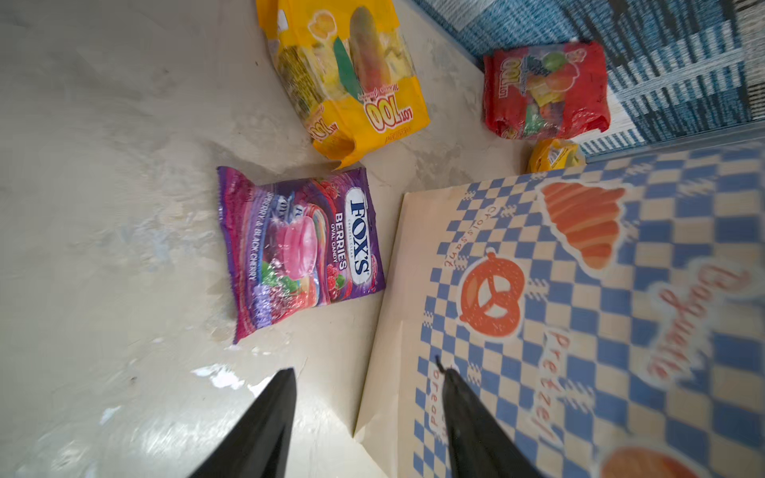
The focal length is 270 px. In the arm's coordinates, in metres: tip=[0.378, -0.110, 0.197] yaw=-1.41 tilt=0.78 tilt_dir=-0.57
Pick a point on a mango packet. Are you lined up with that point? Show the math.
Mango packet: pixel (352, 79)
Going straight down, the gripper lands at: (260, 311)
Gap right in the picture ≈ 0.071 m
Gap up in the picture ≈ 0.200 m
Picture right, in the arm's axes = (cos(yaw), sin(yaw)) = (cos(-1.41), sin(-1.41)) = (0.160, -0.987)
Picture up, in the arm's axes = (-sin(yaw), cos(yaw)) = (0.987, 0.160)
Move = gap right × picture right + gap up × picture up = 0.071 × (0.160, -0.987) + 0.200 × (0.987, 0.160) = (0.209, -0.038) m
Goal = tip + move = (0.378, -0.110) + (0.209, -0.038) = (0.587, -0.148) m
Length of the move = √(0.209² + (-0.038)²) = 0.212 m
Lined up (within 0.02 m)? 0.212 ≥ 0.02, so no
